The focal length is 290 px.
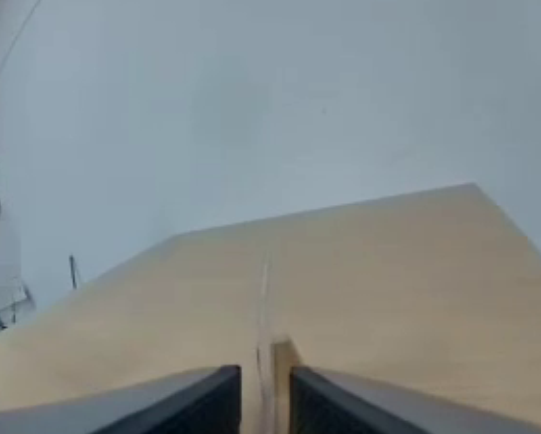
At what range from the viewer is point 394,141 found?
0.684m

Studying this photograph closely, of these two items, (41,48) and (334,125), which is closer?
(334,125)

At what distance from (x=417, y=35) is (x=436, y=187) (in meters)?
0.366

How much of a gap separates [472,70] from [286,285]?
634 mm

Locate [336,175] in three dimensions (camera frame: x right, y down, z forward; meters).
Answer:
(0.178, -0.112, 0.771)

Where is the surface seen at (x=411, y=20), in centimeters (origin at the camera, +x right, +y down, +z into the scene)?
(33.1, -46.0, 57.6)

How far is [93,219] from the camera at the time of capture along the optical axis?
49.97 inches

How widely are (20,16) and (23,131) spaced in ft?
2.162

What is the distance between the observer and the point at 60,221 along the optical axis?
1.411 m

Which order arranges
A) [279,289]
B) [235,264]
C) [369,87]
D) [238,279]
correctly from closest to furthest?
[279,289] < [238,279] < [235,264] < [369,87]

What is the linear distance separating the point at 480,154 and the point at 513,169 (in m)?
0.089

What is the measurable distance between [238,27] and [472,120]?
0.652 metres

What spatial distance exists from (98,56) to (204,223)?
2.602 feet

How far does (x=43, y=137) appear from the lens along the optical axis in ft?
4.127

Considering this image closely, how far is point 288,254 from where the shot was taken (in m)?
0.539

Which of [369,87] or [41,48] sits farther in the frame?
[41,48]

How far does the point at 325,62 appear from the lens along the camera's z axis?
0.689 m

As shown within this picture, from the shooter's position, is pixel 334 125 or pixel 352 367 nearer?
pixel 352 367

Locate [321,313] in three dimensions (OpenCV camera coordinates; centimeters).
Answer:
(5.9, 11.0, 31.9)

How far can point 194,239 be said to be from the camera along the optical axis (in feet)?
2.948

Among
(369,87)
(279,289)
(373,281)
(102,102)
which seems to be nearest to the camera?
(373,281)

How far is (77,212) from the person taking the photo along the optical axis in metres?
1.307

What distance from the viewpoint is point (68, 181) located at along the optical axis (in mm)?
1266
